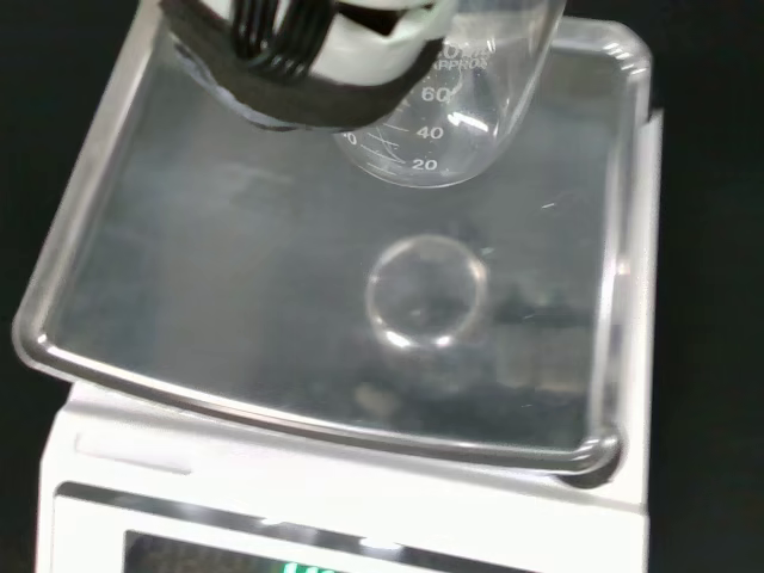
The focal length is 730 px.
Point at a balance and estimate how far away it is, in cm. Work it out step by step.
Pixel: (332, 367)
Opposite edges: (30, 284), (652, 303)
Size in the image = √((652 - 30)² + (303 - 284)²) = 622 px
Actual size ≈ 19.9 cm
Depth = focal length × actual size / size in the image = 730 × 19.9 / 622 = 23.4 cm
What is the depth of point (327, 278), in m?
0.240
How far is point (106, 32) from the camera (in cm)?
30.2
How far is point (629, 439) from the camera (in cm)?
22.1
